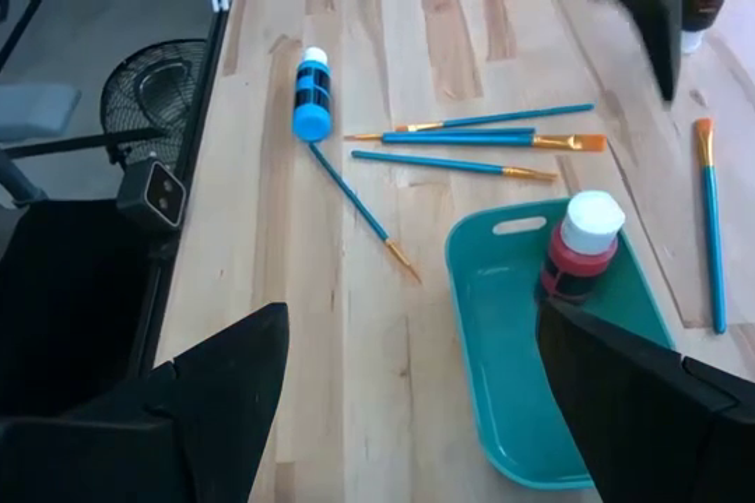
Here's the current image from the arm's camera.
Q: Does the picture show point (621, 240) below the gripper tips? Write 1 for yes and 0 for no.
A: 0
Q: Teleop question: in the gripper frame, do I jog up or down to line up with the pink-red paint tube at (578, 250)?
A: down
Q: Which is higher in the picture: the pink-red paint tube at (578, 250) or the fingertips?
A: the pink-red paint tube at (578, 250)
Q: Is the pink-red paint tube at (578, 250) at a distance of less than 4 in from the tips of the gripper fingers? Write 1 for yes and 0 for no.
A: 0
